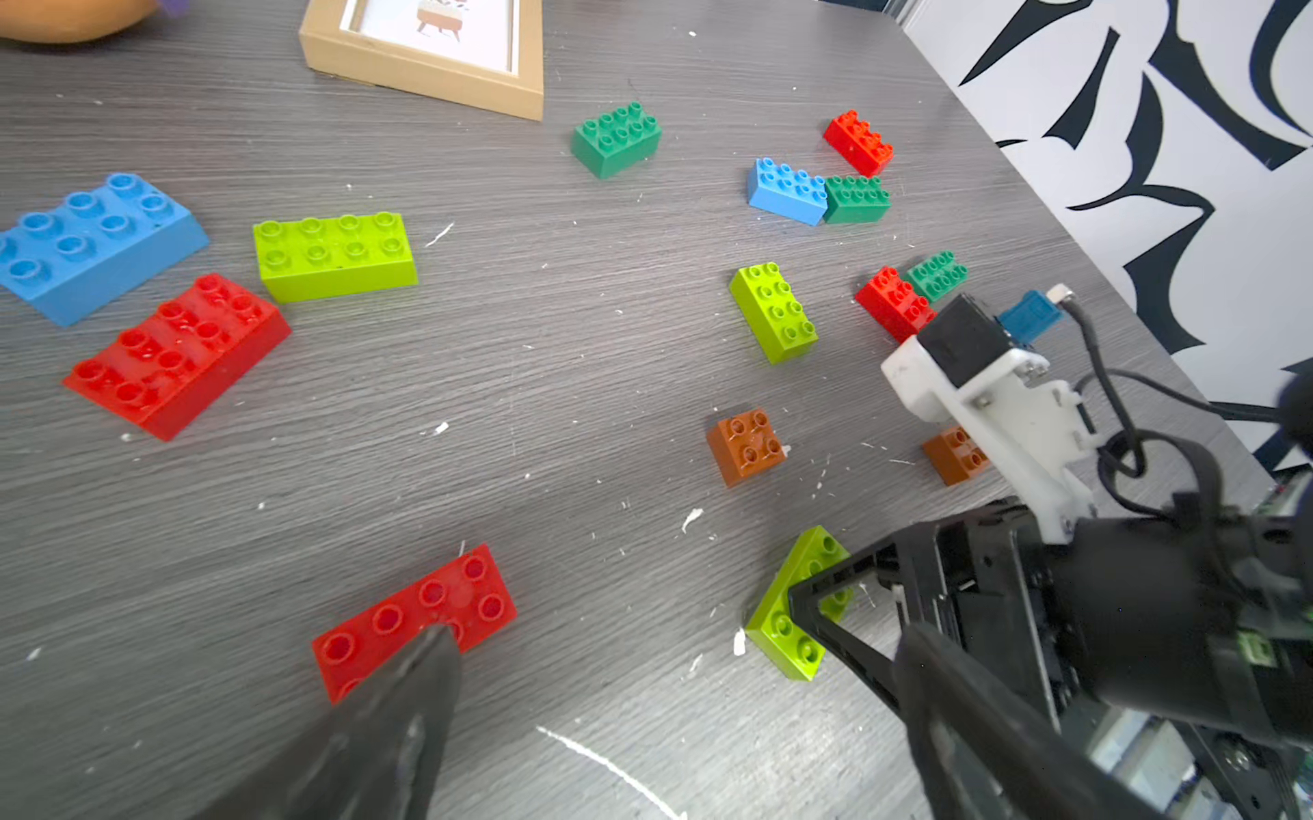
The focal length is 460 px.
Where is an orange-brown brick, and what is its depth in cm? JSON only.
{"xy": [745, 445], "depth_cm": 25.6}
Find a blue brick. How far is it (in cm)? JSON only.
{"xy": [786, 192], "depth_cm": 37.0}
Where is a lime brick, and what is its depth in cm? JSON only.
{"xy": [349, 254], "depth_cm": 22.7}
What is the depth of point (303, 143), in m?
0.272
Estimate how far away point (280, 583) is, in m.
0.181
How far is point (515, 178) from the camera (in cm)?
31.3
